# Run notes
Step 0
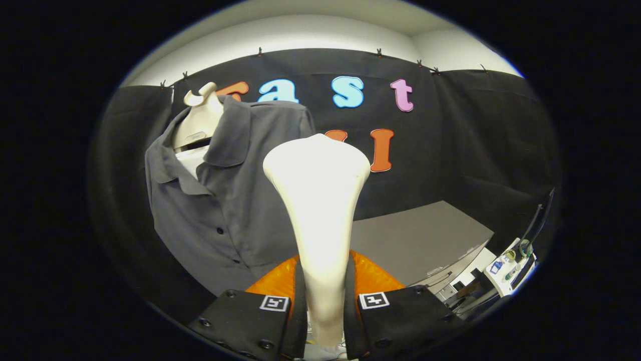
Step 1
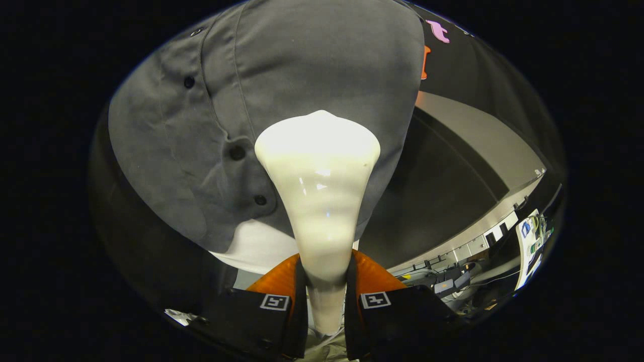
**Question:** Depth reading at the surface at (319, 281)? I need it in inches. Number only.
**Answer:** 3.7

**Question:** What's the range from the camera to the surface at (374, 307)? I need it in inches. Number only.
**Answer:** 2.0

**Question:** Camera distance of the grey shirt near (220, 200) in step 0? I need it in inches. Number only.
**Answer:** 11.0

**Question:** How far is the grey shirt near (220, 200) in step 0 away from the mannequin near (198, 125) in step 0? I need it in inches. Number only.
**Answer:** 7.7

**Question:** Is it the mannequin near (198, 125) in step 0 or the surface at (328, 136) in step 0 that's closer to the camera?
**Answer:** mannequin near (198, 125) in step 0

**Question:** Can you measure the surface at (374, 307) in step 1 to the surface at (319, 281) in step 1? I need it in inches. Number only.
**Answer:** 2.0

